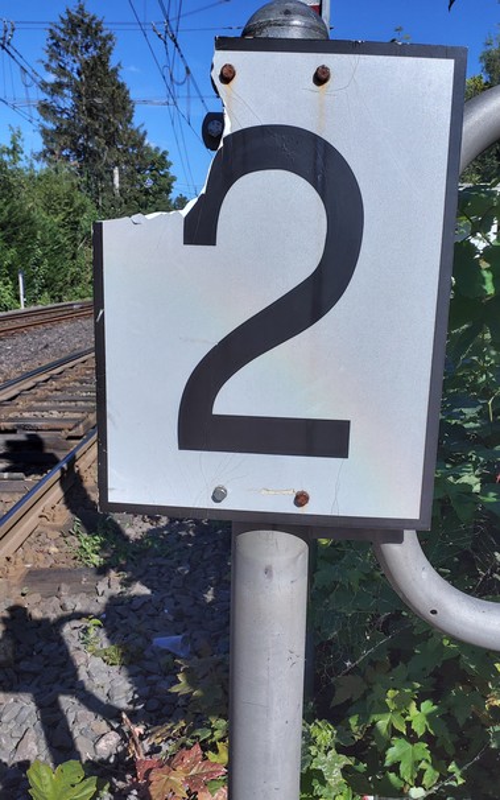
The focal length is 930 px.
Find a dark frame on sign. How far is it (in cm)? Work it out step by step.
Location: (438, 322)
Opposite edges: (240, 520), (414, 45)
Apparent size = √((414 − 240)² + (520 − 45)²) = 506 px
Physical size ≈ 40.6 cm
Distance = focal length × physical size / apparent size = 930 × 40.6 / 506 = 74.6 cm
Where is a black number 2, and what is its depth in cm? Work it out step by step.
Location: (284, 308)
Opposite edges: (250, 450), (297, 128)
Apparent size = √((297 − 250)² + (450 − 128)²) = 325 px
Physical size ≈ 26.8 cm
Distance = focal length × physical size / apparent size = 930 × 26.8 / 325 = 76.7 cm
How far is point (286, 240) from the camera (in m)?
0.754
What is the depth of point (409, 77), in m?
0.738
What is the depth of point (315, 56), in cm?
73.9
